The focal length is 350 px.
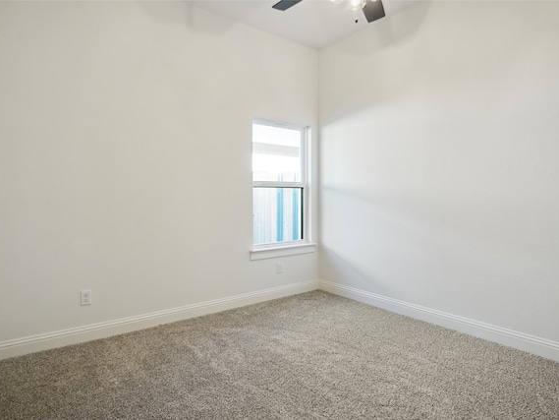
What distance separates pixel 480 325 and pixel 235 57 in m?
3.25

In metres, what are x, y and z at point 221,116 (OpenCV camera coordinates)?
(-0.56, -0.90, 3.40)

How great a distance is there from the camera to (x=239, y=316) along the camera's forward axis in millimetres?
3299

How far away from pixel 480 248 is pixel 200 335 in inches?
92.7

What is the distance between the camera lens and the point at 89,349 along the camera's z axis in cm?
255

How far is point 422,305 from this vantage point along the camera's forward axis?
3.26m

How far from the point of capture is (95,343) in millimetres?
2662

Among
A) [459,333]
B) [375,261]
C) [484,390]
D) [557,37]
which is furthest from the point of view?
[375,261]

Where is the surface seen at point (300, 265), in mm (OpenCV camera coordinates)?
(237, 638, 4100)

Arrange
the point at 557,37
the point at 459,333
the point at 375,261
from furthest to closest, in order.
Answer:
the point at 375,261 > the point at 459,333 > the point at 557,37

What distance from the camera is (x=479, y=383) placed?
7.09ft

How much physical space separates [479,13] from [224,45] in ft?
7.23

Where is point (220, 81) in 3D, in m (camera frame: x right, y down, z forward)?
(-0.57, -1.24, 3.40)

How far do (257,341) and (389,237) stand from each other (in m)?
1.65

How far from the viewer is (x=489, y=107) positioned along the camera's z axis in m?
2.79

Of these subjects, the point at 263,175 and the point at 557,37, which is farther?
the point at 263,175

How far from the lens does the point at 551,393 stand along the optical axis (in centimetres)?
207

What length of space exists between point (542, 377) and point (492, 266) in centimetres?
82

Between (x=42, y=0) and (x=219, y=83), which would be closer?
(x=42, y=0)

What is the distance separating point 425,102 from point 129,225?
9.17 feet

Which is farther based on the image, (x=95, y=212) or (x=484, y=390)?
(x=95, y=212)

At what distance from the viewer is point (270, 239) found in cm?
395

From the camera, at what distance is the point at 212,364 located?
2.35 m
